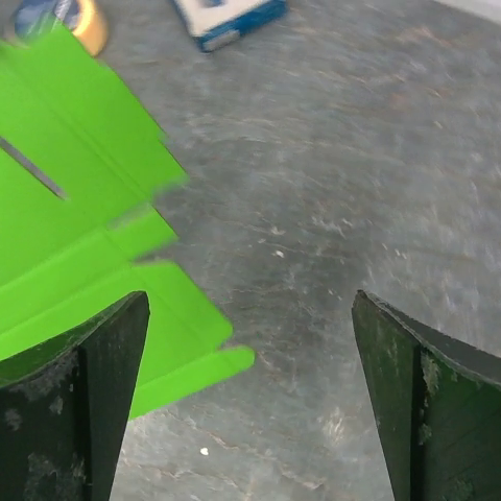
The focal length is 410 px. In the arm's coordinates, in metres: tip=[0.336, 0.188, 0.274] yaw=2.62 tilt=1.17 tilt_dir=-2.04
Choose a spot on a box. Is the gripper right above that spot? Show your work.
Box: pixel (216, 23)
Spot straight below the gripper: (286, 343)
Error right in the picture ≈ -0.063 m
Error up in the picture ≈ 0.350 m
Picture right, in the arm's axes = (cos(yaw), sin(yaw)) = (cos(2.62), sin(2.62)) = (-0.867, 0.498)
Picture up, in the arm's axes = (-sin(yaw), cos(yaw)) = (-0.498, -0.867)
Move = error right · picture right + error up · picture up = -0.063 · (-0.867, 0.498) + 0.350 · (-0.498, -0.867) = (-0.120, -0.335) m
Target = tip + move = (0.336, 0.188) + (-0.120, -0.335) = (0.216, -0.147) m
Distance to move = √((-0.120)² + (-0.335)²) = 0.356 m
Lined up (within 0.02 m)? 0.356 ≥ 0.02, so no
